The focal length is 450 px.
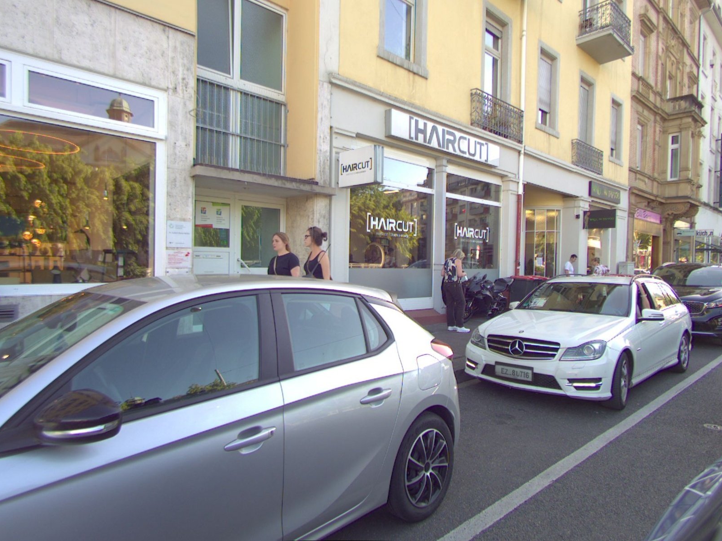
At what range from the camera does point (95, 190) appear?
9.01m

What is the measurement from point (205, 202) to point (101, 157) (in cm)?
318

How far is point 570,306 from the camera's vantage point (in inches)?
237

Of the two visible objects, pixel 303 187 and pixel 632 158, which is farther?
pixel 632 158

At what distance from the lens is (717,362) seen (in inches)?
293

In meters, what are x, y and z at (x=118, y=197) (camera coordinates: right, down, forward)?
(-4.34, -1.26, 7.78)

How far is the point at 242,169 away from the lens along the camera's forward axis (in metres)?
6.47

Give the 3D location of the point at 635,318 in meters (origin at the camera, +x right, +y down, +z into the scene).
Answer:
(3.25, 0.55, 5.50)

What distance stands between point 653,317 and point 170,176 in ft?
21.5

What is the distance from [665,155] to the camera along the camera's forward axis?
21.9 m

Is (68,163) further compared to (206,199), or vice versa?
(68,163)

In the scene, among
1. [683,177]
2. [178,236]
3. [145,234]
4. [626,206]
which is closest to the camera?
[178,236]

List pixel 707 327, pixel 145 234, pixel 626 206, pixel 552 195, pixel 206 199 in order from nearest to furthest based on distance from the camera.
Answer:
pixel 145 234, pixel 206 199, pixel 707 327, pixel 552 195, pixel 626 206

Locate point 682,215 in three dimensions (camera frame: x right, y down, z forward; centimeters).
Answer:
(1602, -265, 2317)

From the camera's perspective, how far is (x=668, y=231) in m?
23.3

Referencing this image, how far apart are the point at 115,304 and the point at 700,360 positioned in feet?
28.8

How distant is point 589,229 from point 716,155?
69.3ft

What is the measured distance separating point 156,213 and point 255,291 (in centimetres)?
443

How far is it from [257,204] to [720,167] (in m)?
34.8

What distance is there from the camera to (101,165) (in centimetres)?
867

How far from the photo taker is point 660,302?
6379 mm

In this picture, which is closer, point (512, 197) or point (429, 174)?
point (429, 174)

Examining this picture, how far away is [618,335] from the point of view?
5070 millimetres
